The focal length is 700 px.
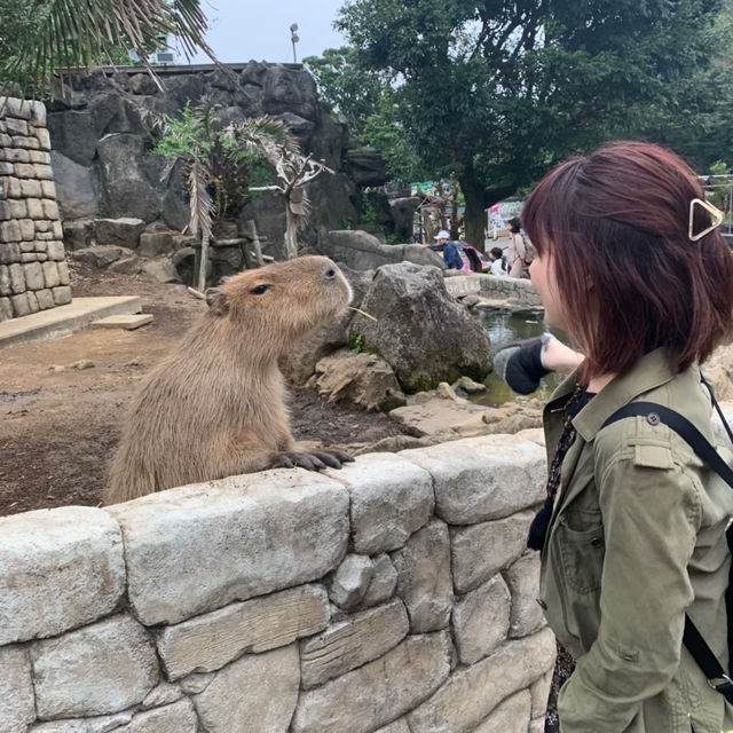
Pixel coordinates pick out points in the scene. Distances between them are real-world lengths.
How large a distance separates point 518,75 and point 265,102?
25.5 feet

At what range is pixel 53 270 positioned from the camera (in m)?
10.2

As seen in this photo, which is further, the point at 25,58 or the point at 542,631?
the point at 25,58

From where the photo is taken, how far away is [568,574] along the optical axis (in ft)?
4.01

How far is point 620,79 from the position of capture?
640 inches

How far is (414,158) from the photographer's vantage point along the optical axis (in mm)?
18750

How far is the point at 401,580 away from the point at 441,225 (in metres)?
21.2

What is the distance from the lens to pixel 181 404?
7.16ft

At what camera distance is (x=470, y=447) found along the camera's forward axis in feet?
7.55

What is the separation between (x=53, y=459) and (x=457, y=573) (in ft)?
7.89

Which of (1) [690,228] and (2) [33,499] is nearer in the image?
(1) [690,228]

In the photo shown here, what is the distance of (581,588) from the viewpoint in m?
1.21

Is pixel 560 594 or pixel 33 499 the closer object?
pixel 560 594

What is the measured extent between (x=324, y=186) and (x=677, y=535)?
2193cm

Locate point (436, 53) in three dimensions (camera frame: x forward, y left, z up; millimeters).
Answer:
(17047, -1723, 7664)

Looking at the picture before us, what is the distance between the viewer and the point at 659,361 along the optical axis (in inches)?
46.0

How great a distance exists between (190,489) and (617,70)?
56.4ft

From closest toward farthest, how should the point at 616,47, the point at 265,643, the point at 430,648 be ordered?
the point at 265,643, the point at 430,648, the point at 616,47

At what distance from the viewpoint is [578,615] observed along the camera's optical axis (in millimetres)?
1226

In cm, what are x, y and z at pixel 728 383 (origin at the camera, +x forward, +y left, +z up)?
(401, -209, -10)

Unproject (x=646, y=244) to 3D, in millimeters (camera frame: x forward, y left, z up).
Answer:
(1111, -447, 195)

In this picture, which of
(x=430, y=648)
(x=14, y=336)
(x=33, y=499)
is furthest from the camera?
(x=14, y=336)

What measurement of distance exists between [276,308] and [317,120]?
2079 cm
